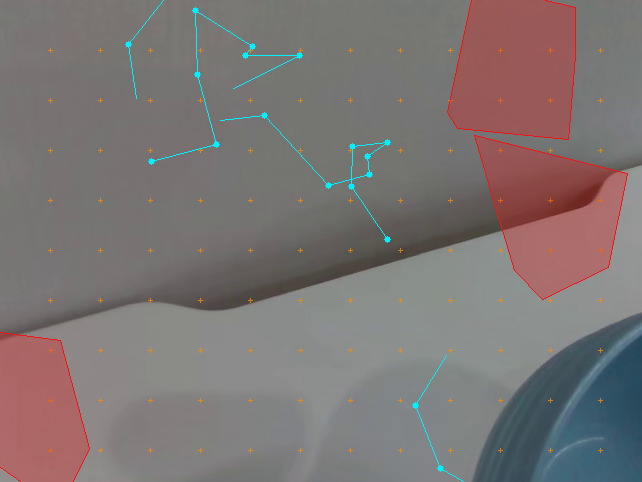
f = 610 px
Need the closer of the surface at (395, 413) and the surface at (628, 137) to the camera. The surface at (395, 413)
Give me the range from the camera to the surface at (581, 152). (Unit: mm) Around 502 mm
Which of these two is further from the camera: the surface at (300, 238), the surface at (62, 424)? The surface at (300, 238)
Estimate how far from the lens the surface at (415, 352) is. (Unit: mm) Around 395 mm
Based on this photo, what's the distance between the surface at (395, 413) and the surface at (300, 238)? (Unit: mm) Around 132 mm
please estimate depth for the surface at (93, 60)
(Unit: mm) Around 259 mm
